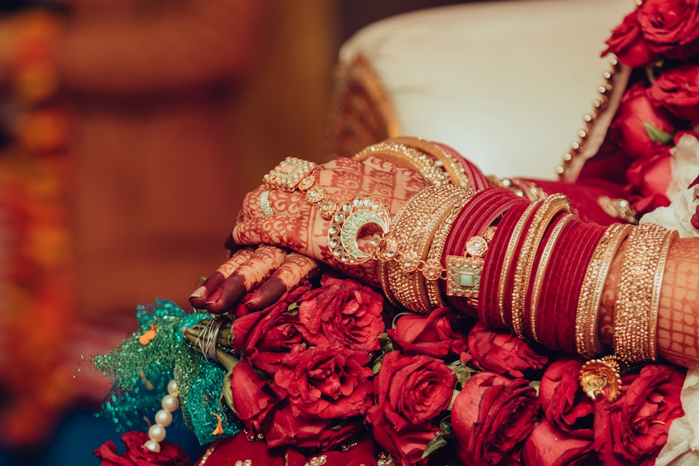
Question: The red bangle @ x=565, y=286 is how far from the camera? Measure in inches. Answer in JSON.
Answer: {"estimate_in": 20.4}

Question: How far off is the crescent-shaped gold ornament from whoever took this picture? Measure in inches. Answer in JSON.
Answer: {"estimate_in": 22.4}

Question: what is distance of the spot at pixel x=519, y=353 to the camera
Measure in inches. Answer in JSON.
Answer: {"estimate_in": 21.5}

